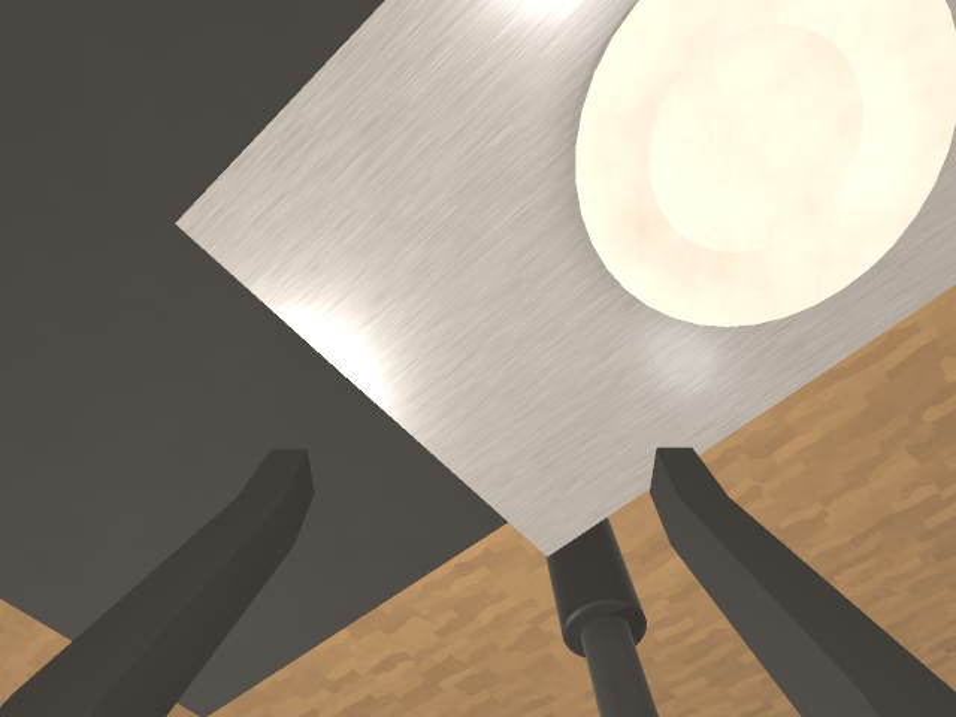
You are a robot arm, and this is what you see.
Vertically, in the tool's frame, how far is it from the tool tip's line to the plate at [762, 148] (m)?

Jog 0.044 meters up.

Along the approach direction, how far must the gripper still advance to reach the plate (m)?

Something like 0.323 meters.

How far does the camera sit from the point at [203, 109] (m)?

Close to 0.399 meters.

